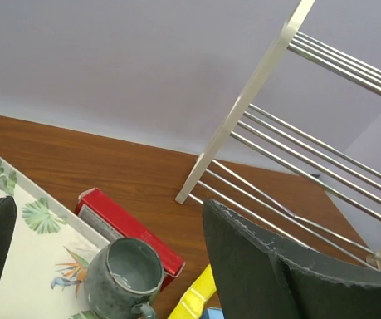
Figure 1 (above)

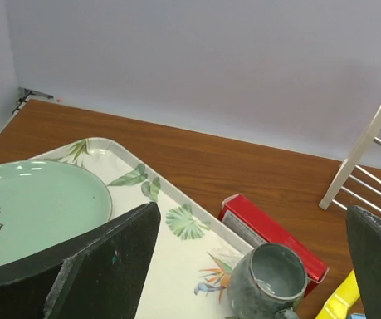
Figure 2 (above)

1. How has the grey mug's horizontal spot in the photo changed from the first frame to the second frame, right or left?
right
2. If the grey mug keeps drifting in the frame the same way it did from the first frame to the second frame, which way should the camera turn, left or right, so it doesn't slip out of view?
right
